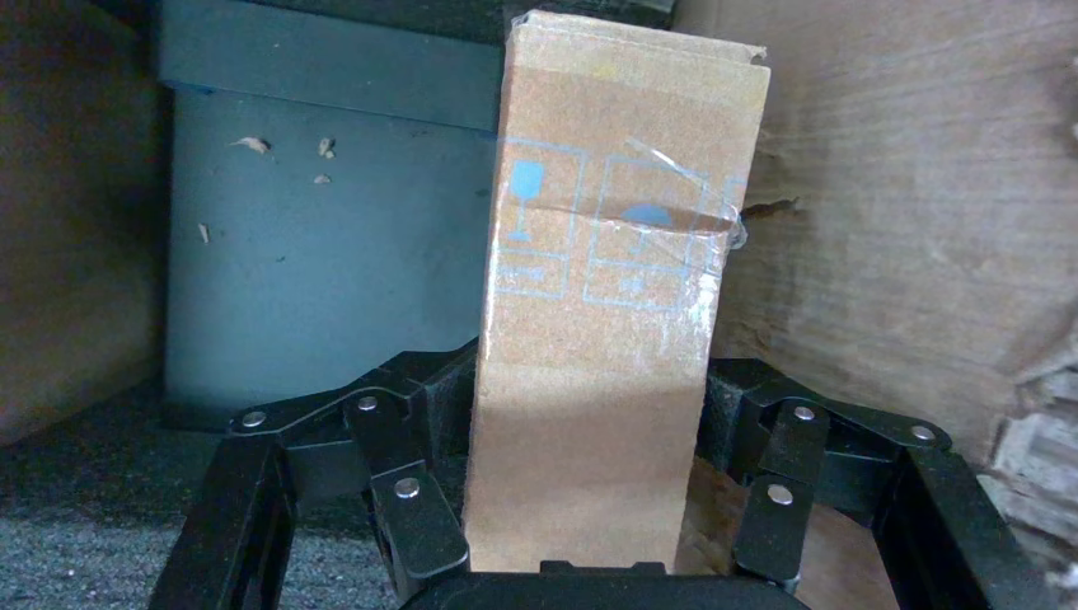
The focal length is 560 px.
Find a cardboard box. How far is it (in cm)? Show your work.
Position in the image: (612, 229)
Edges: (485, 288), (713, 312)
Apparent size = sqrt((713 - 485)**2 + (312 - 288)**2) = 229 px
True size ~ 4.9 cm
Depth = focal length * true size / apparent size = 560 * 4.9 / 229 = 12.0 cm
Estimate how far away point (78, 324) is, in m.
0.26
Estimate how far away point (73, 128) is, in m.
0.24
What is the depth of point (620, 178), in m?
0.11
